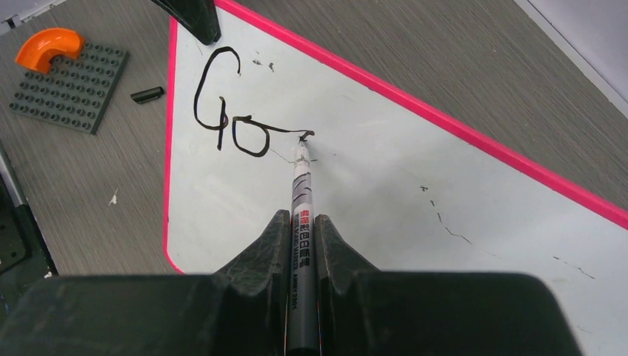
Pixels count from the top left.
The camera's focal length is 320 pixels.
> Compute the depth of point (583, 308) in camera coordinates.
165 millimeters from the camera.
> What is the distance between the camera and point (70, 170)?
Close to 422 millimeters.
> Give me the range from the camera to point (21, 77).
Roughly 453 millimeters from the viewpoint.
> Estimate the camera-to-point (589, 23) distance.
Roughly 406 millimeters.
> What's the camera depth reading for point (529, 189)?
I'd say 151 millimeters.
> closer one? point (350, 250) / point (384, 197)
I'd say point (350, 250).
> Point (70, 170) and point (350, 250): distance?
Somewhere around 464 millimeters.
